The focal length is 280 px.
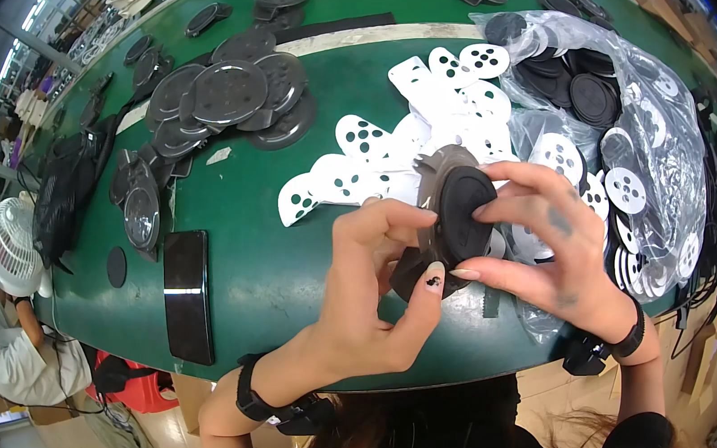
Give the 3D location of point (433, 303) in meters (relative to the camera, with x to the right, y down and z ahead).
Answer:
(0.039, 0.041, 0.135)

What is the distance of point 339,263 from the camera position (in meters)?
0.126

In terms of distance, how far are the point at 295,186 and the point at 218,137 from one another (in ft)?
0.443

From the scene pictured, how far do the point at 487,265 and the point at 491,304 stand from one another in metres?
0.117

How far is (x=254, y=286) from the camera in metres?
0.263

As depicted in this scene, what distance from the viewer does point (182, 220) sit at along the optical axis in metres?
0.290

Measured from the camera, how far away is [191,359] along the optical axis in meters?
0.246

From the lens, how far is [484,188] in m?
0.167

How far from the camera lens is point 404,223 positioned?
11.8 cm

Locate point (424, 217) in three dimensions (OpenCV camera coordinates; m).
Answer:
(0.029, -0.003, 0.119)

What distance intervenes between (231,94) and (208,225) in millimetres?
149

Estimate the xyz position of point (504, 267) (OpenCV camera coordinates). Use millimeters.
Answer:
(85, 24, 143)

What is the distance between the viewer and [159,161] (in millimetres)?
277

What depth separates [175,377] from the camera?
65.3 centimetres

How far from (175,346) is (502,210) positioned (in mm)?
354

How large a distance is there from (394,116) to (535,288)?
0.719 ft

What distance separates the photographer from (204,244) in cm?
26.7

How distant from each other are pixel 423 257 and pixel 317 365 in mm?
99
